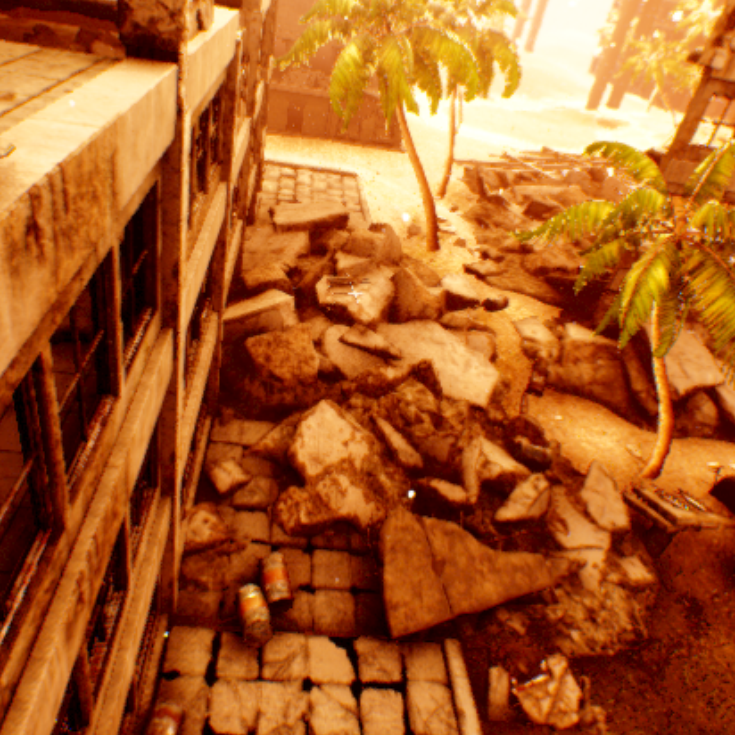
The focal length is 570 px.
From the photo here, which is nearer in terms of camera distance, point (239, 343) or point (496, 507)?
point (496, 507)

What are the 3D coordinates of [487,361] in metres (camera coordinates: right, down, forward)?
(3.78, -0.32, 18.62)

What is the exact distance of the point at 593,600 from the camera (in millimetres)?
13483

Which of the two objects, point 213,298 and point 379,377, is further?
point 379,377

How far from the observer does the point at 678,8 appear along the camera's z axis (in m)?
65.7

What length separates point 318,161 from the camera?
110 ft

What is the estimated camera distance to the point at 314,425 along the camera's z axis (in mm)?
13673

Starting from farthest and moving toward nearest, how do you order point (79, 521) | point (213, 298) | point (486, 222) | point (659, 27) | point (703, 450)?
point (659, 27)
point (486, 222)
point (703, 450)
point (213, 298)
point (79, 521)

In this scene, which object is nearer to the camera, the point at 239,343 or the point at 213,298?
the point at 213,298

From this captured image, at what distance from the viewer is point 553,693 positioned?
11.0 metres

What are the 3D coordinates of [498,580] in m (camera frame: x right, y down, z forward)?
(2.53, 4.09, 12.07)

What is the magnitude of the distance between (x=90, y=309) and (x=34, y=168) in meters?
4.19

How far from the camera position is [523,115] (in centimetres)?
6929

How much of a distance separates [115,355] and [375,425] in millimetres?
9599

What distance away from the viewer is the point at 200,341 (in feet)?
35.6

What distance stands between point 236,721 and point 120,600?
13.8ft

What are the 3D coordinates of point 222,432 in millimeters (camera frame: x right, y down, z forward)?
(-3616, 1519, 14151)

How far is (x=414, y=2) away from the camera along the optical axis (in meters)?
19.8

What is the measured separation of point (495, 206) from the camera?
28.4 meters

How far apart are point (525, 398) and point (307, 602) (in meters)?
9.96

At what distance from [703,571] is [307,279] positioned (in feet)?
42.4

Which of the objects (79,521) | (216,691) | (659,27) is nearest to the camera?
(79,521)

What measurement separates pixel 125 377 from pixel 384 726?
7.89 m
